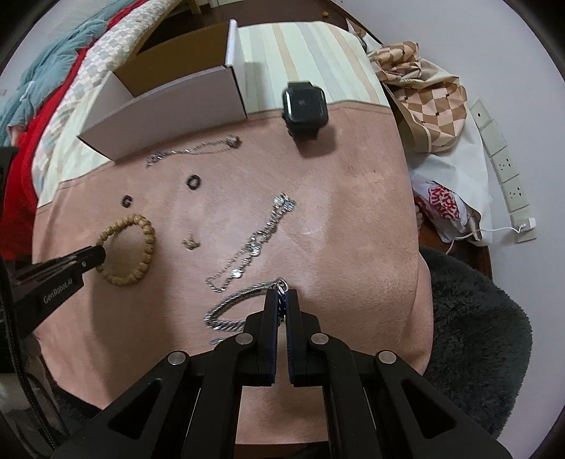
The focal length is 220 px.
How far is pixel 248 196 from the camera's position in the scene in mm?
180

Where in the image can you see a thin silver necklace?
(254, 244)

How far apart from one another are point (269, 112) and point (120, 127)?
157mm

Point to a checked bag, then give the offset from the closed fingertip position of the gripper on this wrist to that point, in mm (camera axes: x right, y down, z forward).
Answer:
(430, 102), offset (447, -446, 307)

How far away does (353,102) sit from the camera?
192mm

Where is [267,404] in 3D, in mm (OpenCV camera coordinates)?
(-11, 140, 147)

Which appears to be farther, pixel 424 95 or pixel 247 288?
pixel 424 95

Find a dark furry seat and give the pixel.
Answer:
(476,325)

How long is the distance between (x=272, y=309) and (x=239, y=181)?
0.122m

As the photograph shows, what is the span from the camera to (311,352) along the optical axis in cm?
7.6

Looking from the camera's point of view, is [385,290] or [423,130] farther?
[423,130]

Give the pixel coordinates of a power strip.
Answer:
(501, 162)

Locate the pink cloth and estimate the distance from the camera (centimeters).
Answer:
[353, 212], 17.2 centimeters

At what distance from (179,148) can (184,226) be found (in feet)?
0.286

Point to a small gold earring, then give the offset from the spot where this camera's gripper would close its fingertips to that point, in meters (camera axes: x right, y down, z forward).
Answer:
(190,243), offset (-0.078, -0.034, 0.047)

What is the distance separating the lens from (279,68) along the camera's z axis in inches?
8.26

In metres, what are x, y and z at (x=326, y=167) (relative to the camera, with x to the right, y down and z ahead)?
(0.039, -0.063, 0.180)

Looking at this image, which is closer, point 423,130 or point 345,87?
point 345,87

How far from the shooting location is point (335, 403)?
0.151ft

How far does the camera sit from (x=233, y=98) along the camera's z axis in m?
0.163

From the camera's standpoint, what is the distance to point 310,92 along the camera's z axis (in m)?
0.142

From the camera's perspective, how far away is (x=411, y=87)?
461 millimetres

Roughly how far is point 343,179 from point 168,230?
162 millimetres
